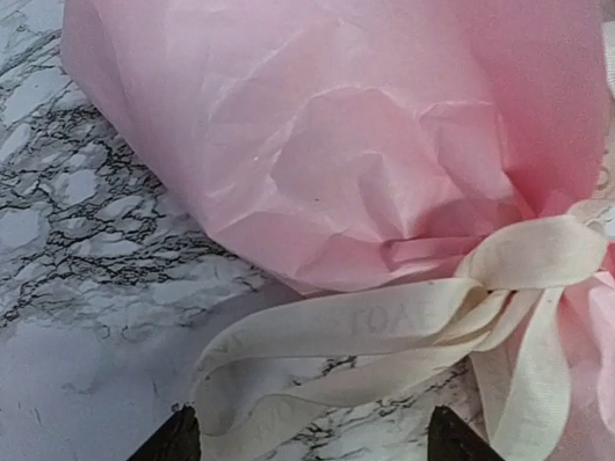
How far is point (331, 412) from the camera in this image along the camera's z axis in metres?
0.16

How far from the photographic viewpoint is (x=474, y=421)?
159 mm

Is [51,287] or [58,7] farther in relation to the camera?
[58,7]

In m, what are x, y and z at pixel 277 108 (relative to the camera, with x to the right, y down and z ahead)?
(-0.011, -0.047, 0.144)

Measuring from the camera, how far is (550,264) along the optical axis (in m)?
0.11

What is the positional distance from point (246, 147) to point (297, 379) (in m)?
0.10

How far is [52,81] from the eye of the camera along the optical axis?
0.716 ft

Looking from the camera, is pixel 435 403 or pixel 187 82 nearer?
pixel 187 82

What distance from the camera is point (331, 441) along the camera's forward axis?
0.15 meters

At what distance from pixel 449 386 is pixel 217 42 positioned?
176mm

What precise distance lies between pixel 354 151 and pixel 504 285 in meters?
0.07

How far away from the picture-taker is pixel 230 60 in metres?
0.13

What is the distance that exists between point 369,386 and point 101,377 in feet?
0.40

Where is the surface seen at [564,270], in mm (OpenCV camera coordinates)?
(83, 13, 108)

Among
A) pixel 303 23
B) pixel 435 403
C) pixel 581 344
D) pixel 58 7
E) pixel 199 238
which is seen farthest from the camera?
pixel 58 7

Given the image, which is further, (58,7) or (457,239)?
(58,7)

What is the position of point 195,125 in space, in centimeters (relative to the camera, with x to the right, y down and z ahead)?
(-4.1, -3.8, 13.6)

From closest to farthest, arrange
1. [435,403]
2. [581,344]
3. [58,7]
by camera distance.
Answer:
1. [581,344]
2. [435,403]
3. [58,7]

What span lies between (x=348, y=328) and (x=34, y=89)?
258mm

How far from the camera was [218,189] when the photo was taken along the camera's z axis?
0.473 ft

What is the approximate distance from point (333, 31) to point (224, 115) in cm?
5.3

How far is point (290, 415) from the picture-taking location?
0.514 feet

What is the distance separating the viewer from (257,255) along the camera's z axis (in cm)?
14.4
